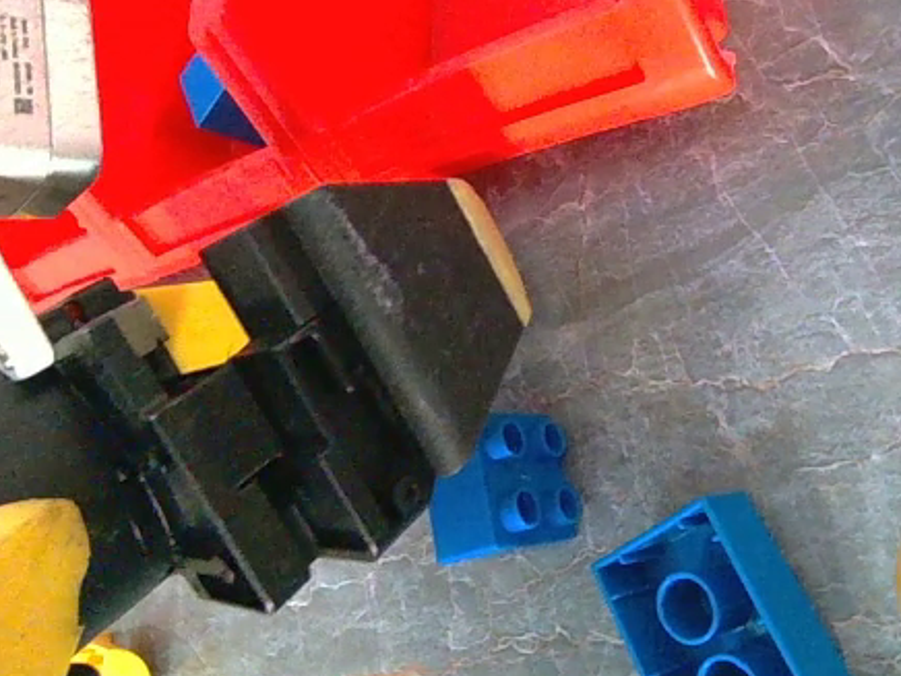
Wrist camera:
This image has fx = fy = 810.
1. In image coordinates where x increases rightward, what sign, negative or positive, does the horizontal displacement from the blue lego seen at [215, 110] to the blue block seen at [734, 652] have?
Positive
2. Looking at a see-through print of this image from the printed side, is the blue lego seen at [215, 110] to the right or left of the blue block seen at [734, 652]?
Left
